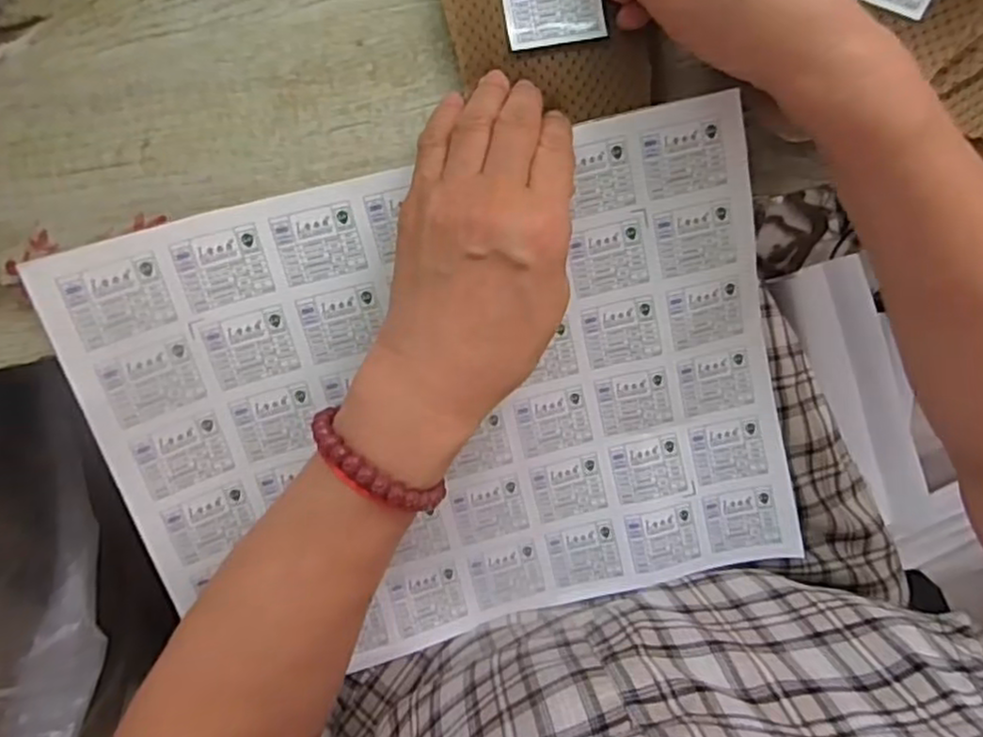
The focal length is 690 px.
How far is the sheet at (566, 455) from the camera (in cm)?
34.4
